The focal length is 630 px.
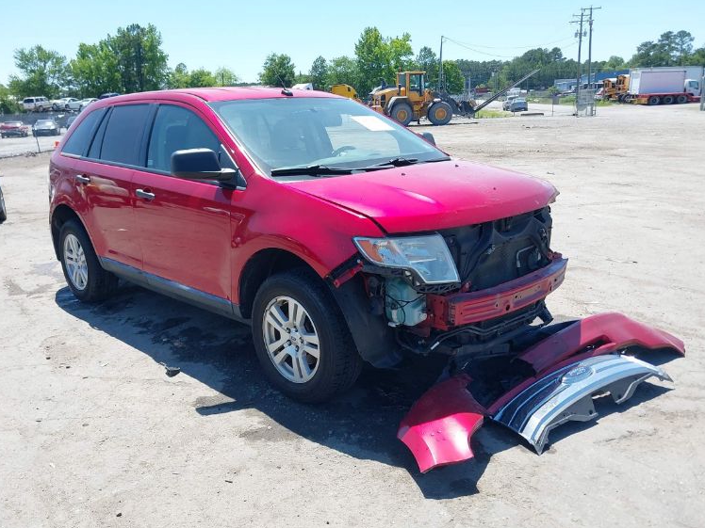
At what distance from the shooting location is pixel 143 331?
555 centimetres

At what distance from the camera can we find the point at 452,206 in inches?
140

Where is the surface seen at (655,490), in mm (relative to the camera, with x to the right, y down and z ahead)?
(1445, 1084, 3037)

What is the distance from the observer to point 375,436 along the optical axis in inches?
144

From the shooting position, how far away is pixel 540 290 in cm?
395

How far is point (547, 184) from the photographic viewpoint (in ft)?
14.3

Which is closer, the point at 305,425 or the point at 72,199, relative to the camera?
the point at 305,425

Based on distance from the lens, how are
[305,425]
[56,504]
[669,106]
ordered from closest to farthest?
[56,504] → [305,425] → [669,106]

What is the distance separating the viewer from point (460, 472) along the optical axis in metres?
3.28

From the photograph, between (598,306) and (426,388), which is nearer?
(426,388)

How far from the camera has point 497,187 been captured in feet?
12.9

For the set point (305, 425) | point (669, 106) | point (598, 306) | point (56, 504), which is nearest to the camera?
point (56, 504)

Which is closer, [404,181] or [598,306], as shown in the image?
[404,181]

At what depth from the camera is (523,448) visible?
3463mm

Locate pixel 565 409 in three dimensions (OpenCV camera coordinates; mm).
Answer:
(1203, 824, 3587)

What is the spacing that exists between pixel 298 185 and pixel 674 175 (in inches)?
456

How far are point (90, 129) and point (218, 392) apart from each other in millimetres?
3145

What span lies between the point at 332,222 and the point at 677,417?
230 centimetres

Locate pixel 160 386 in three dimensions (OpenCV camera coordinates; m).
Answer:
(-1.36, 0.87, 4.46)

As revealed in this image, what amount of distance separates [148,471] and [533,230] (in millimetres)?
2693

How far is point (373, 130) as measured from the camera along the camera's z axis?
5110 mm

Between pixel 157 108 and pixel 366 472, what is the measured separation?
3.39m

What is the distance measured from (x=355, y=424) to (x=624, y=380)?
1.65m
